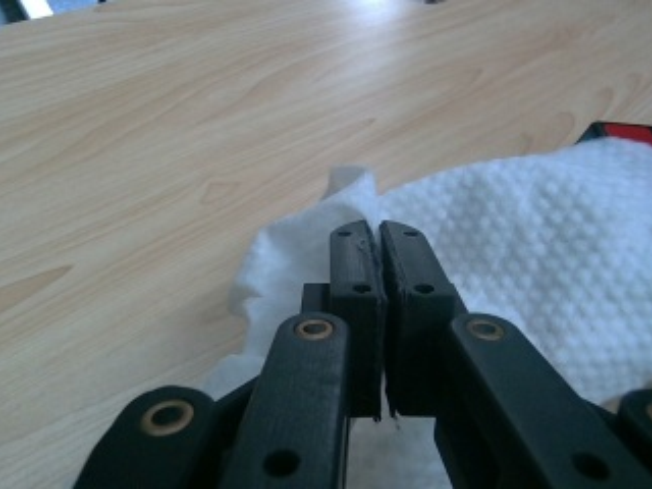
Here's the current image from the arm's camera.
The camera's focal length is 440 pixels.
Is it the spot at x=178, y=131 or the spot at x=404, y=404 that's farther from the camera?
a. the spot at x=178, y=131
b. the spot at x=404, y=404
a.

Say whether the spot at x=418, y=131 sits closer to the lens than the spot at x=602, y=31 does.
a. No
b. Yes
b.

Give me the range from the camera to the spot at x=644, y=157.
a. 8.7 centimetres
b. 12.5 centimetres
b.

